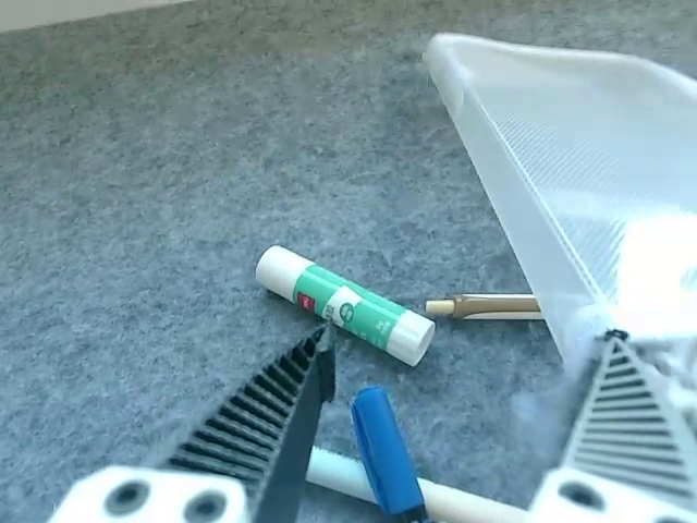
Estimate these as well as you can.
Operator: Depth check: which is nearer the camera, the green-and-white glue stick seen at (343, 306) or the blue-capped marker seen at (381, 447)?
A: the green-and-white glue stick B: the blue-capped marker
Robot: B
Operator: How far is point (393, 488) from me, looking through this camera?
A: 16.1 cm B: 70.7 cm C: 43.2 cm D: 26.3 cm
Robot: A
Operator: What's the straight distance from the green-and-white glue stick seen at (343, 306) over to point (440, 312)?
A: 2.5 cm B: 1.4 cm C: 4.3 cm
Robot: C
Operator: Looking at this photo, what's the depth of point (172, 101)?
A: 32.6 cm B: 48.4 cm
Robot: A
Operator: Estimate the distance from the camera to the gold-tipped pen seen at (485, 308).
A: 13.9 cm B: 31.4 cm C: 20.9 cm D: 9.3 cm
Robot: C
Operator: Length of the straight line joining point (8, 460) and the gold-tipped pen seen at (485, 308)?
A: 11.8 cm B: 6.8 cm C: 20.5 cm D: 3.9 cm
Robot: C
Operator: What's the depth of point (440, 312) in this frame?
A: 168.3 cm B: 42.5 cm C: 21.4 cm D: 84.6 cm
Robot: C
